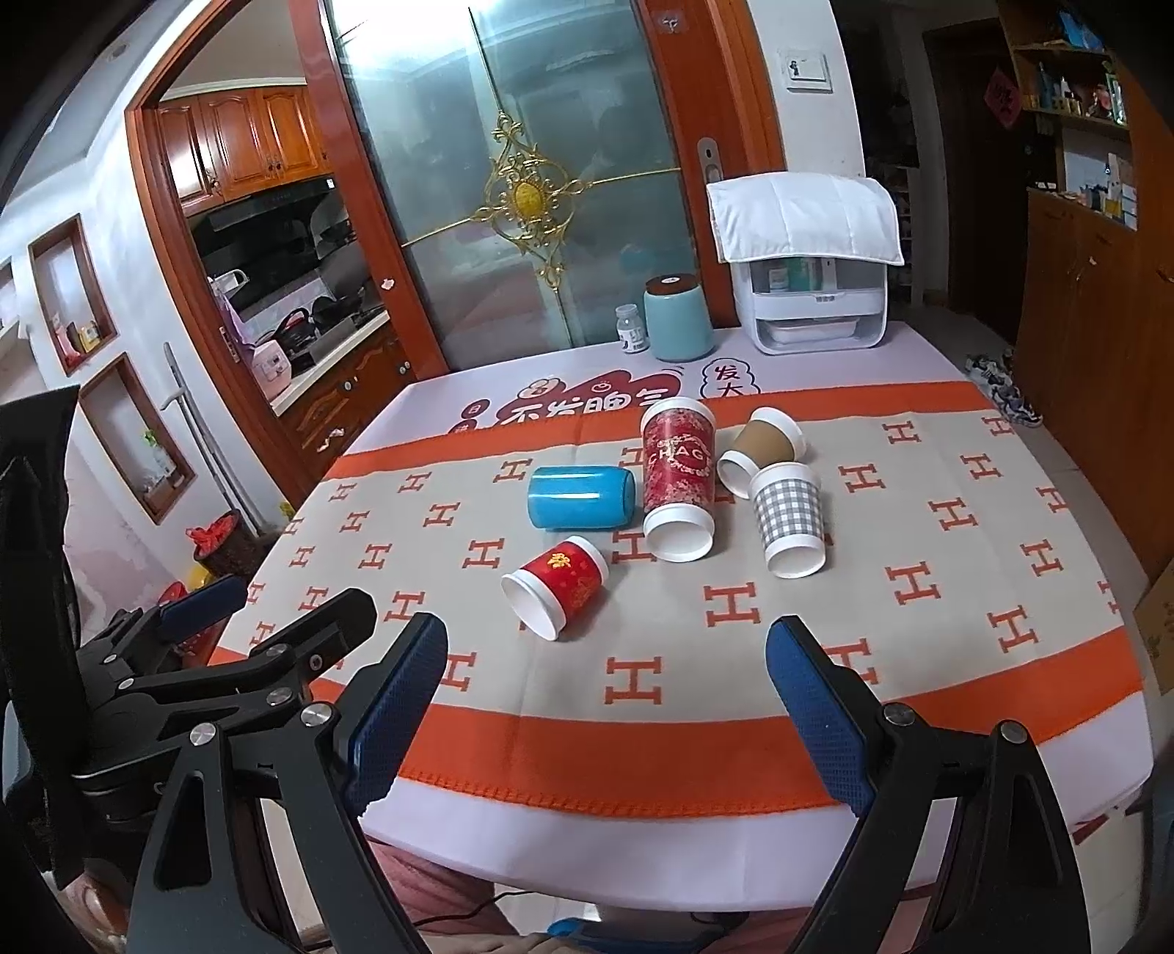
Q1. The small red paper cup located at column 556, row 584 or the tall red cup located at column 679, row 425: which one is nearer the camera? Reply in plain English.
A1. Between the small red paper cup located at column 556, row 584 and the tall red cup located at column 679, row 425, the lens is nearest to the small red paper cup.

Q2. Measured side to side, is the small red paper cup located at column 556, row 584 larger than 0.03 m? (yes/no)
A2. Yes

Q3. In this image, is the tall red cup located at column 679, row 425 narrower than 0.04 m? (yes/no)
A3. No

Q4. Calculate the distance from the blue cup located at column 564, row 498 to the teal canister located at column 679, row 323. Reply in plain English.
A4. The direct distance between the blue cup located at column 564, row 498 and the teal canister located at column 679, row 323 works out to 0.414 m.

